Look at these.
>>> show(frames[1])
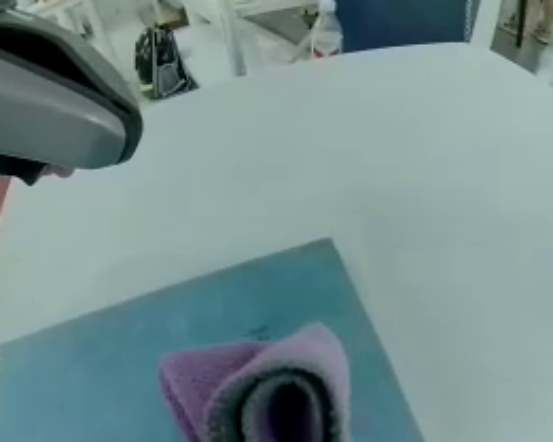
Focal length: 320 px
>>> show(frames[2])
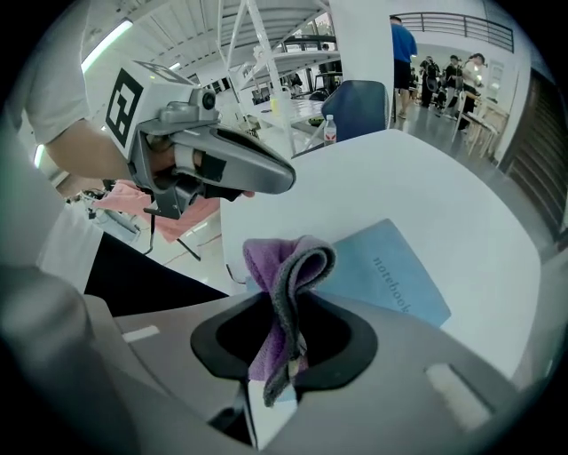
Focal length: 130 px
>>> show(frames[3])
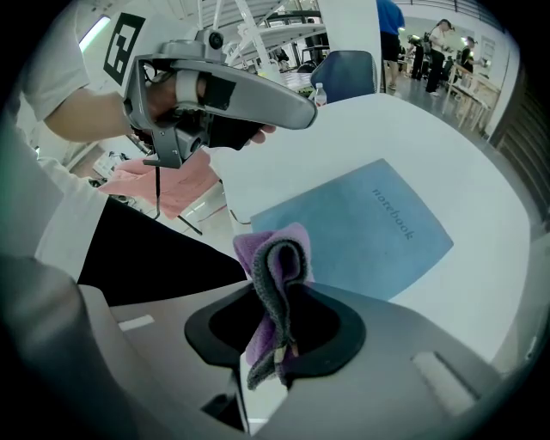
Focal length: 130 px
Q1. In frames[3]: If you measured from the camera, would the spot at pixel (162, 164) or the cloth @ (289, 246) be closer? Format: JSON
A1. {"answer": "cloth @ (289, 246)"}

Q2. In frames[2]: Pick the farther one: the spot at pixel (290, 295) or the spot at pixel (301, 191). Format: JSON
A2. {"answer": "spot at pixel (301, 191)"}

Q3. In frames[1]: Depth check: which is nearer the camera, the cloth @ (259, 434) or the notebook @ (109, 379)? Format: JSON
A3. {"answer": "cloth"}

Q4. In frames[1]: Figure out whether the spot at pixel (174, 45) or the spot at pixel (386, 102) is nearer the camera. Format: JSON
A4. {"answer": "spot at pixel (386, 102)"}

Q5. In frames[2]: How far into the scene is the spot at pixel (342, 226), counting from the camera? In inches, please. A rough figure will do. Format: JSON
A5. {"answer_in": 7}

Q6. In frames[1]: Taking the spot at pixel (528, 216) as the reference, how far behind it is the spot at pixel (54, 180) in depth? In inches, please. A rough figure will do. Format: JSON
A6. {"answer_in": 3}

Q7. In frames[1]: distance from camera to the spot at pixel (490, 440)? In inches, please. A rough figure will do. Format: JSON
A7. {"answer_in": 4}

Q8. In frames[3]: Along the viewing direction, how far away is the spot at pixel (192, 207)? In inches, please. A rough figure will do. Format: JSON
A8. {"answer_in": 52}

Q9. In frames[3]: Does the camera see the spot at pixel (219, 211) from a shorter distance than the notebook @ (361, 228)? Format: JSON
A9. {"answer": false}

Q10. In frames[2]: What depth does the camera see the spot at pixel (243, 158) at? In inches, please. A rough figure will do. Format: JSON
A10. {"answer_in": 4}

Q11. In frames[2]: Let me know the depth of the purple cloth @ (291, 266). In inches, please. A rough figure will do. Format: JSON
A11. {"answer_in": 4}

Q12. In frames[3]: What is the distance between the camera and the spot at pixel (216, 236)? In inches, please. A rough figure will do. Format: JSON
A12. {"answer_in": 41}

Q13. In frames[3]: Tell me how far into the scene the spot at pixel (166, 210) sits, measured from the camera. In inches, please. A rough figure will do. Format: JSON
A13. {"answer_in": 30}

